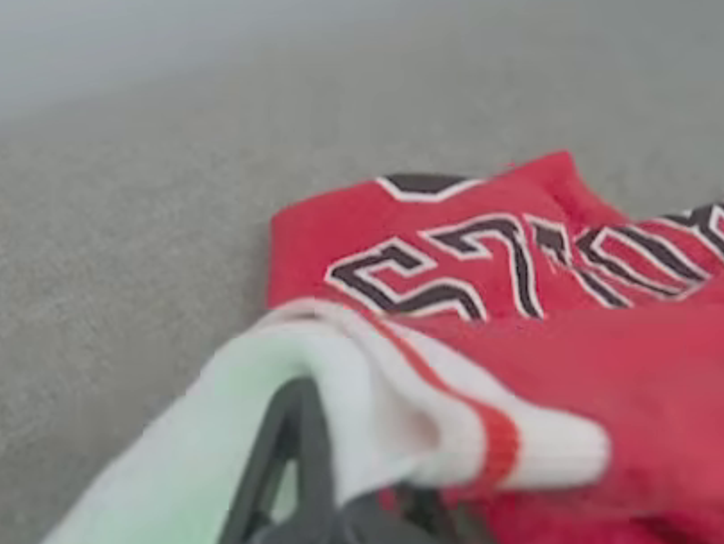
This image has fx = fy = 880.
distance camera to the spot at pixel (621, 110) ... 46.1 cm.
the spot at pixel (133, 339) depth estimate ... 27.8 cm.
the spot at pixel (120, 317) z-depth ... 28.3 cm.
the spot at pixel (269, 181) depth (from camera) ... 34.9 cm.
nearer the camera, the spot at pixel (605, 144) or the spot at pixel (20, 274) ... The spot at pixel (20, 274).
